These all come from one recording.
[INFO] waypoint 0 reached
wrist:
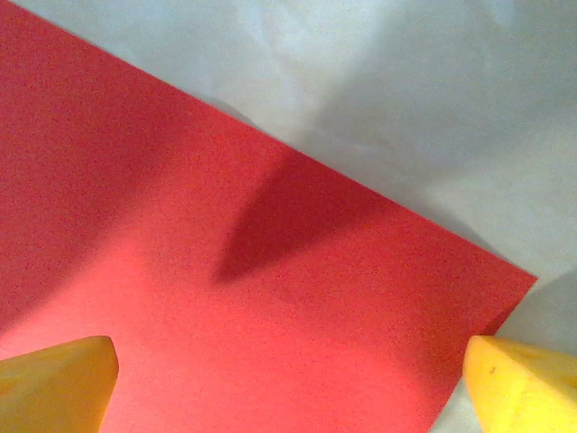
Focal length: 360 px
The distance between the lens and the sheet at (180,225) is 0.095 m.
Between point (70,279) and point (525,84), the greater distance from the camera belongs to point (70,279).
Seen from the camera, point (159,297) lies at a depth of 0.100 m.
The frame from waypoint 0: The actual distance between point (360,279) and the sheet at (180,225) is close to 0.049 m.
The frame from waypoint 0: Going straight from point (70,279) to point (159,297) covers 0.027 m.
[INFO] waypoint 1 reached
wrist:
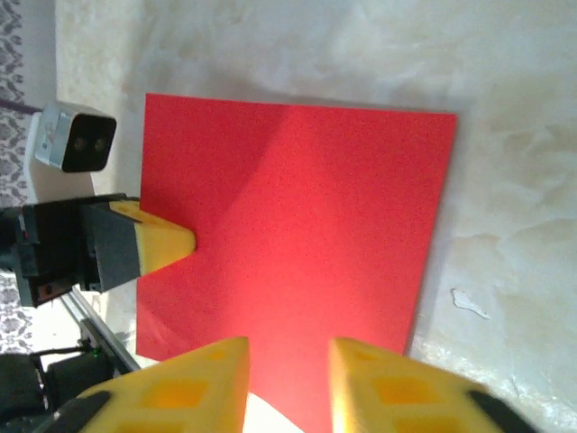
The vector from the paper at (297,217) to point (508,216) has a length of 0.104 m.
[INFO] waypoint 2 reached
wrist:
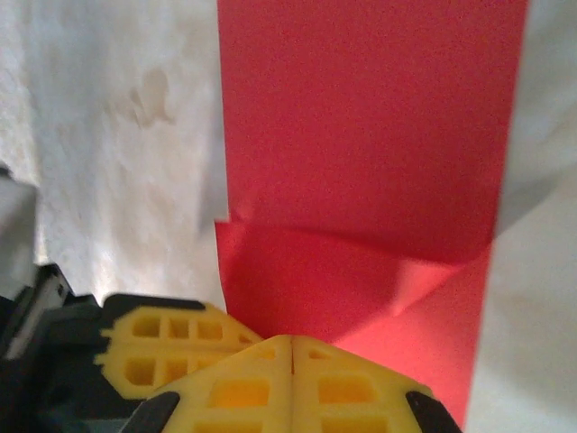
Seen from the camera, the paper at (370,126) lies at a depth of 0.100 m.
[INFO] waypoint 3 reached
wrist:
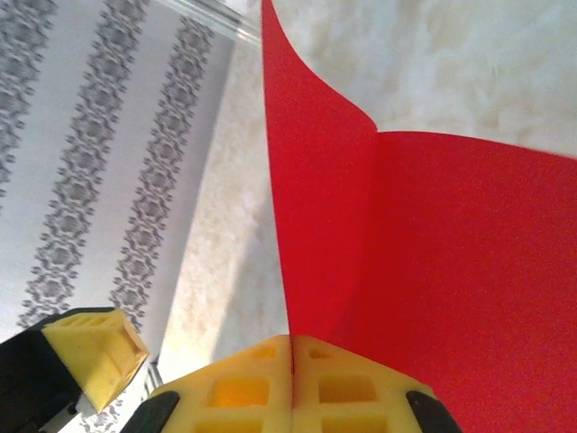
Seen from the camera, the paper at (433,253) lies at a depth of 0.192 m.
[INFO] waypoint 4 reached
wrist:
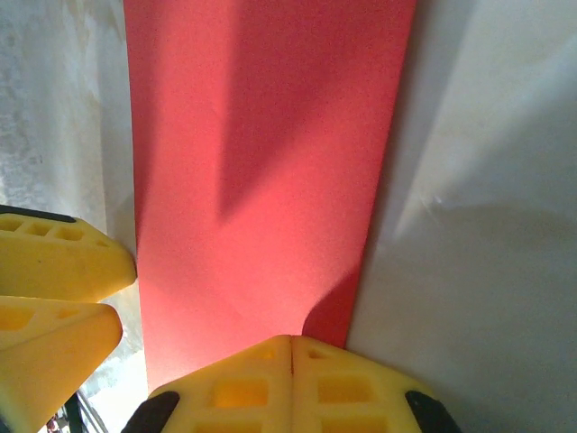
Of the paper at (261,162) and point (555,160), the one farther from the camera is the paper at (261,162).
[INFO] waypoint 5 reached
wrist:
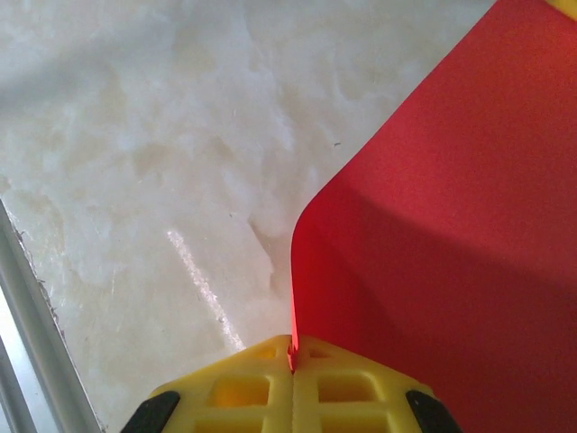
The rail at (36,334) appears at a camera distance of 0.133 m.
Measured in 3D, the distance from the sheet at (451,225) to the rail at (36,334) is 0.150 m.
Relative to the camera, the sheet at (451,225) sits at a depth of 0.097 m.
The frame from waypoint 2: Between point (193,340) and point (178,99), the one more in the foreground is point (193,340).
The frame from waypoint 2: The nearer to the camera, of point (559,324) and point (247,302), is point (559,324).
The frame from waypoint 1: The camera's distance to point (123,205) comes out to 0.250 m.
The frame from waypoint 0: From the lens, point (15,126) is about 0.094 m away.
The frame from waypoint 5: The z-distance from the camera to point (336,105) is 0.119 m.
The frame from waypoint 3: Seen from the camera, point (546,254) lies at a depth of 0.157 m.
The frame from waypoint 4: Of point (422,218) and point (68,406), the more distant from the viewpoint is point (68,406).
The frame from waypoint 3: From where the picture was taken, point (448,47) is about 0.231 m away.
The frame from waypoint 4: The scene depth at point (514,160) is 0.051 m.
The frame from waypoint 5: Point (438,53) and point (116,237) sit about 0.129 m from each other.
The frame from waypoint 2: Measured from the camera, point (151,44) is 0.166 m away.
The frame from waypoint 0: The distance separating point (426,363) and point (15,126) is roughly 0.128 m.
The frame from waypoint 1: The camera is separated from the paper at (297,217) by 0.203 m.
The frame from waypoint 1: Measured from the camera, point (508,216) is 0.136 m away.
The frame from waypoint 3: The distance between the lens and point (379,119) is 0.276 m.
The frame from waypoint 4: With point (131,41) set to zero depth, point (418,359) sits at -0.043 m.
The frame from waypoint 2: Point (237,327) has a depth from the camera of 0.146 m.
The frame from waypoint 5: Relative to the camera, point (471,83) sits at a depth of 0.109 m.
